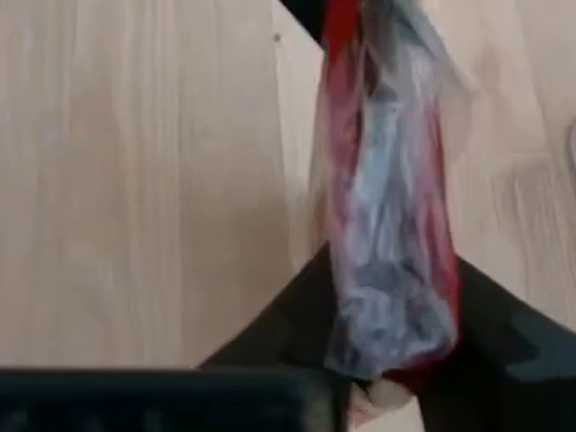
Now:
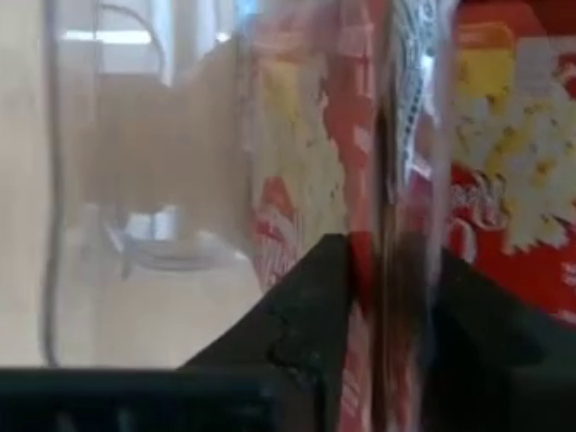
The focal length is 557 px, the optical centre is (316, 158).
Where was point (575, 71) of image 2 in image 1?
out of view
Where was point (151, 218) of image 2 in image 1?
out of view
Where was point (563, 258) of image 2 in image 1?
out of view
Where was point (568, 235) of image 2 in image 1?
out of view
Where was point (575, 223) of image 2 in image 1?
out of view
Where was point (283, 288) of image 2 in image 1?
on the gripper
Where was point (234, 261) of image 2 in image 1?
out of view
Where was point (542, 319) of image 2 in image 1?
on the gripper
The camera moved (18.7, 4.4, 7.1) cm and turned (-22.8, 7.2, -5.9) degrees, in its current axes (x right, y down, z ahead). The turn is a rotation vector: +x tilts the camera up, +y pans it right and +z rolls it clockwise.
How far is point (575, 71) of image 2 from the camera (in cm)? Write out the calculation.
Match in image 1: out of view, so can't triangulate
Depth ≈ 14.1 cm
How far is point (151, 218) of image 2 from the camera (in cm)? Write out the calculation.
Match in image 1: out of view, so can't triangulate
Depth ≈ 23.3 cm
